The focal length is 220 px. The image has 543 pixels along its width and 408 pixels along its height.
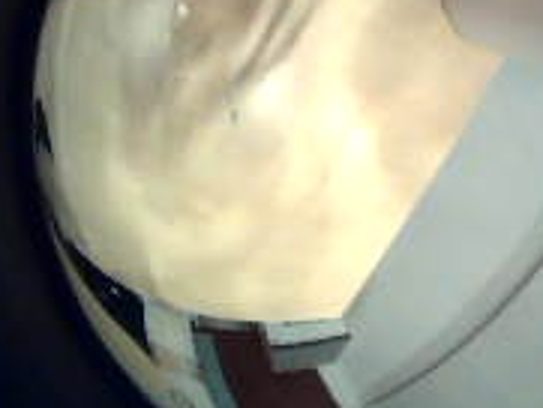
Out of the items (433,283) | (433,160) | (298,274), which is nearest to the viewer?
(433,160)

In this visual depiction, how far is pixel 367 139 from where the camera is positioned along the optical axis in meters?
0.221

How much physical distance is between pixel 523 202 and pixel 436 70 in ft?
1.878

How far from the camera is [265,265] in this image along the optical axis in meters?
0.339

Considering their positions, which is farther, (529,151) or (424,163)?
(529,151)

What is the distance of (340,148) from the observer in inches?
8.94

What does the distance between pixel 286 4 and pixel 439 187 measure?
79.0 centimetres

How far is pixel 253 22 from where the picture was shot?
0.509 feet

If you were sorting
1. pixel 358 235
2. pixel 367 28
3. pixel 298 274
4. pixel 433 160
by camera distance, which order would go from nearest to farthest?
pixel 367 28 → pixel 433 160 → pixel 358 235 → pixel 298 274

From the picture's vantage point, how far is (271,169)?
0.241 m

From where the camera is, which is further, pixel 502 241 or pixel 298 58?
pixel 502 241

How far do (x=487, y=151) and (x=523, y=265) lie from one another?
390mm

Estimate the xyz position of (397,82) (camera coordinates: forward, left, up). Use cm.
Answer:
(17.7, -11.1, 11.6)

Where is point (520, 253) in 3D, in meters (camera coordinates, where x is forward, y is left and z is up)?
(0.403, -0.623, -0.228)

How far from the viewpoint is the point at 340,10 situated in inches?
5.52

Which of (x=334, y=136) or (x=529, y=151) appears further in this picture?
(x=529, y=151)

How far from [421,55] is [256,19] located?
0.160 metres

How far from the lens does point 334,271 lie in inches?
14.57

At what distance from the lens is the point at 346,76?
17.7 centimetres

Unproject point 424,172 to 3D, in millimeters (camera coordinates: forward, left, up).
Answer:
(257, -193, 32)

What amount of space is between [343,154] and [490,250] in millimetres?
644

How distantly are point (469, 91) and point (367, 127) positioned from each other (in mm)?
148

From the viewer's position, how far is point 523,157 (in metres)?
0.353
